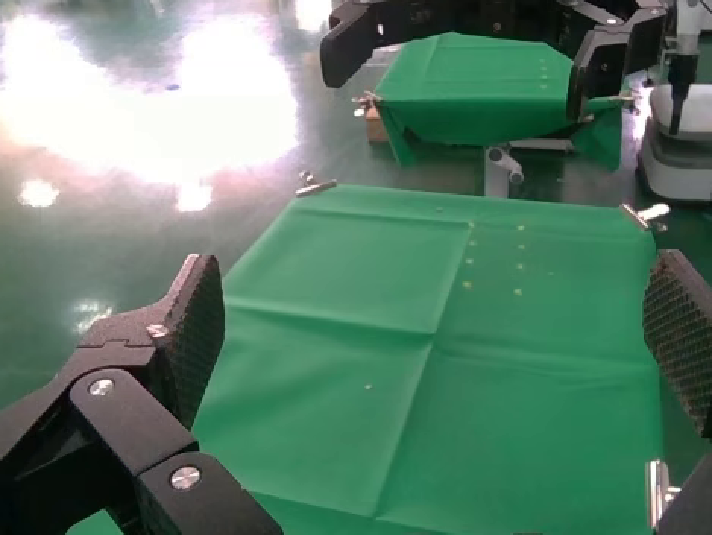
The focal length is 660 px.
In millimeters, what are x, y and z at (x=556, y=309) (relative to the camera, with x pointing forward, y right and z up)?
(887, 273, -56)

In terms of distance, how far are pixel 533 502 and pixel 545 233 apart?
19.77 inches

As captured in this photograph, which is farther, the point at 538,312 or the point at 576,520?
the point at 538,312

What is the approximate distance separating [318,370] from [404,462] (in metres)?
0.17

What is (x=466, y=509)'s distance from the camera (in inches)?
25.52

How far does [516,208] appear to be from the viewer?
3.628ft

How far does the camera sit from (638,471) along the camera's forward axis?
0.67 metres

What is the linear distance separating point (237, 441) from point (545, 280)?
487 mm

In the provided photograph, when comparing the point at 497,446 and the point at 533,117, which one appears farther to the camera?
the point at 533,117

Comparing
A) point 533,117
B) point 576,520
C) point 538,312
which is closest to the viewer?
point 576,520

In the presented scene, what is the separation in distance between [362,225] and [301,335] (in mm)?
275

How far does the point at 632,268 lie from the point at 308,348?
49.3 cm

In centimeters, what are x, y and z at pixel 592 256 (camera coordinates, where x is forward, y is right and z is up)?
(98.6, 36.0, 1.7)

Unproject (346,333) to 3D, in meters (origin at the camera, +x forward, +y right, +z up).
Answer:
(0.860, -0.010, -0.085)

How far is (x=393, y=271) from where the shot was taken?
97.0 centimetres

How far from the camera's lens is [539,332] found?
33.49 inches

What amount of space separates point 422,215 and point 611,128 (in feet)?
2.42

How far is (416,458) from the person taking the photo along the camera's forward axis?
0.70 meters

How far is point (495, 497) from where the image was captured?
25.88 inches

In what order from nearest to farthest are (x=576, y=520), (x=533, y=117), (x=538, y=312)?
(x=576, y=520) → (x=538, y=312) → (x=533, y=117)

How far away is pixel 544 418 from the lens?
2.413 feet

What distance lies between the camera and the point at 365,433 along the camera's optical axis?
72.8 cm

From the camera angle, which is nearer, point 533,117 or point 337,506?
point 337,506
